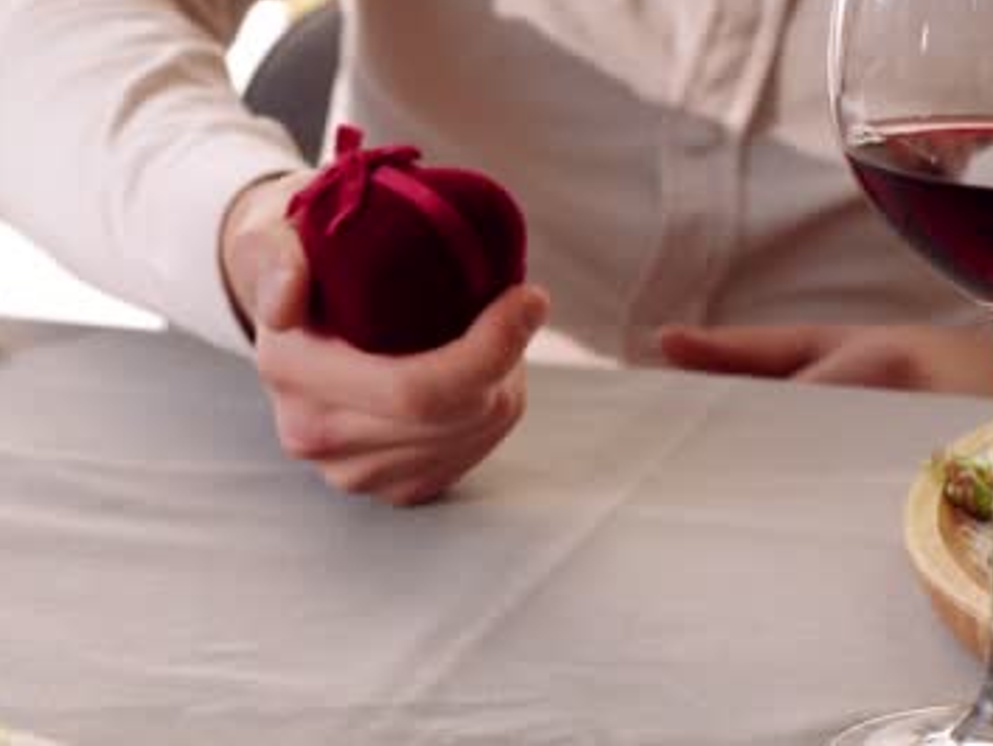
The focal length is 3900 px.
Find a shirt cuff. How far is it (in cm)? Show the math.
Location: (203, 231)
Edges: (186, 329), (234, 136)
Span in the image = sqrt((234 - 186)**2 + (329 - 136)**2) = 199 px
Actual span ~ 7.3 cm
Distance from the camera = focal length * actual span / span in the image = 3900 * 7.3 / 199 = 143.1 cm
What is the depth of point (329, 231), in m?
1.258
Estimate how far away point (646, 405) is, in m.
1.365
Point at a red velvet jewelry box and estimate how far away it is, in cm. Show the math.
Location: (405, 245)
Edges: (287, 214), (523, 276)
Span in the image = sqrt((523 - 287)**2 + (276 - 214)**2) = 244 px
Actual span ~ 7.9 cm
Distance from the camera = focal length * actual span / span in the image = 3900 * 7.9 / 244 = 126.3 cm
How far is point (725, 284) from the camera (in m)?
1.779
